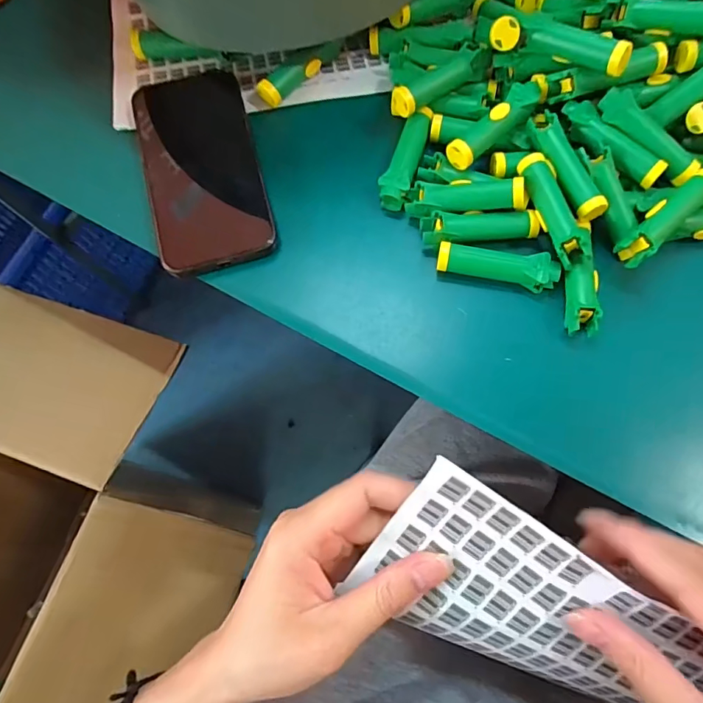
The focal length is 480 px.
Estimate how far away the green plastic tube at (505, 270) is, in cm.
32.1
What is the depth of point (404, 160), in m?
0.337
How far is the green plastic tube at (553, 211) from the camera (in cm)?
31.6
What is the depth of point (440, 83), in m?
0.336
